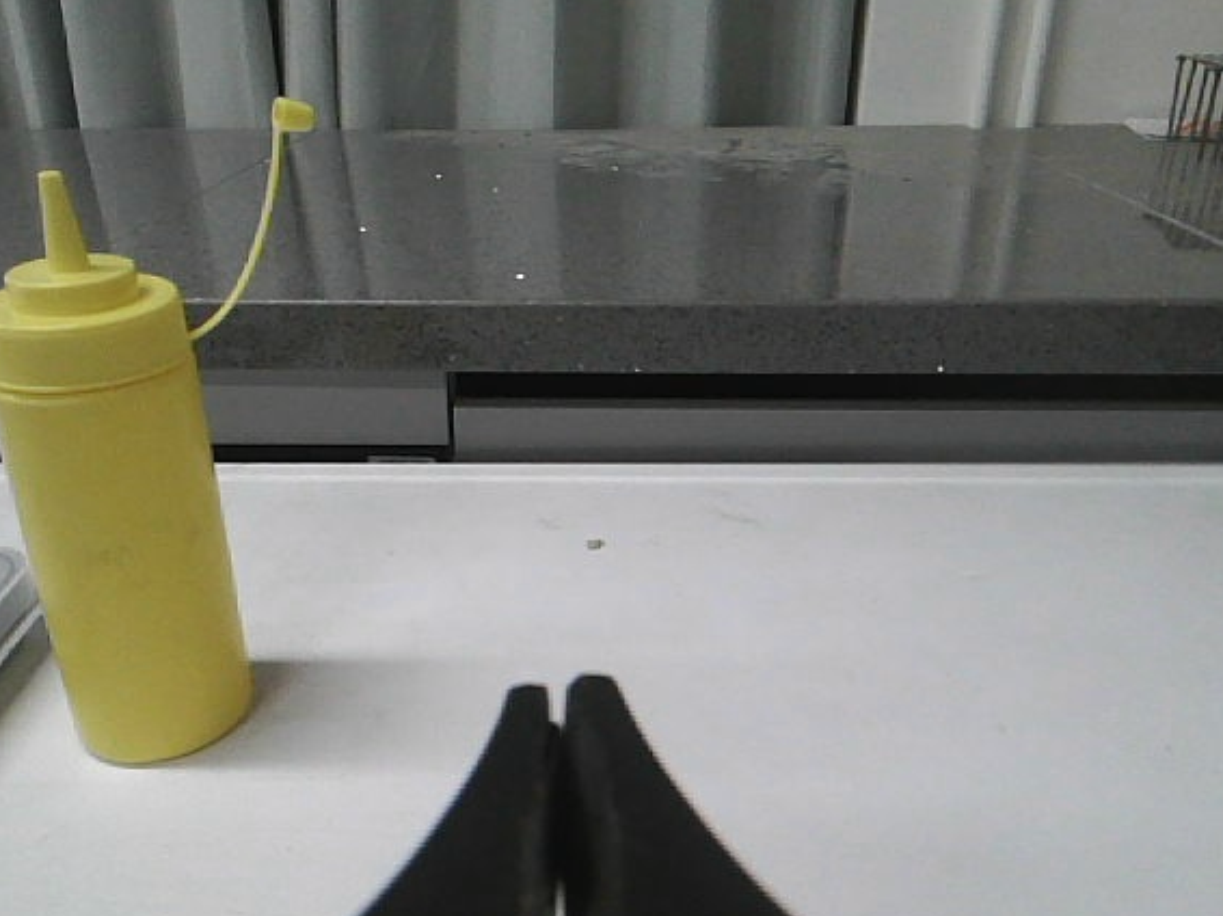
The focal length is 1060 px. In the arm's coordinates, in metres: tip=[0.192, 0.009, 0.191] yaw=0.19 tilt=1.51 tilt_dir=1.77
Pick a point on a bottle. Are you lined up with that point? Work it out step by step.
Bottle: at (83, 340)
Spot straight below the gripper: below the picture
Offset right in the picture ≈ -0.144 m
Offset up in the picture ≈ 0.205 m
Picture right, in the arm's axes = (cos(yaw), sin(yaw)) = (cos(0.19), sin(0.19)) = (0.982, 0.189)
Picture up, in the arm's axes = (-sin(yaw), cos(yaw)) = (-0.189, 0.982)
Move = offset right · picture right + offset up · picture up = -0.144 · (0.982, 0.189) + 0.205 · (-0.189, 0.982) = (-0.180, 0.174) m
Target = tip + move = (0.192, 0.009) + (-0.180, 0.174) = (0.012, 0.183) m
Length of the move = √((-0.180)² + 0.174²) = 0.250 m
Lined up (within 0.02 m)? 0.250 ≥ 0.02, so no
